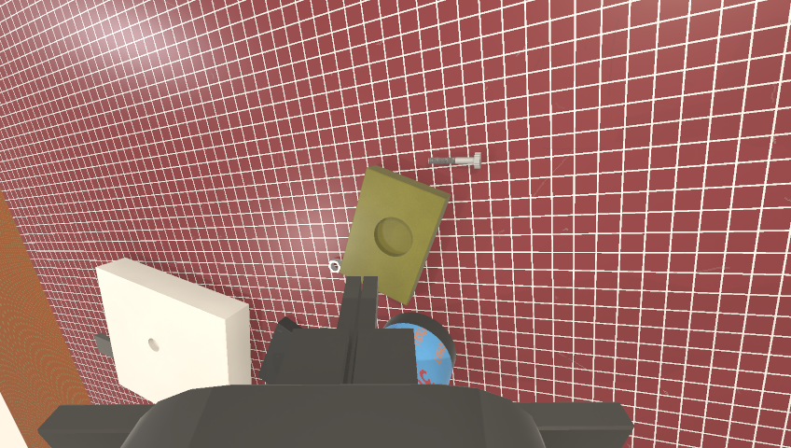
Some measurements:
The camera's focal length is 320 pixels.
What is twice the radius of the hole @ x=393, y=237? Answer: 0.03 m
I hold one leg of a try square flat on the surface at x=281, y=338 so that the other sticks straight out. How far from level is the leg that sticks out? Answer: 90°
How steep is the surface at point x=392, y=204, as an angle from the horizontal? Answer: 0°
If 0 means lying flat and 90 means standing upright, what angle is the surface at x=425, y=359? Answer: 90°
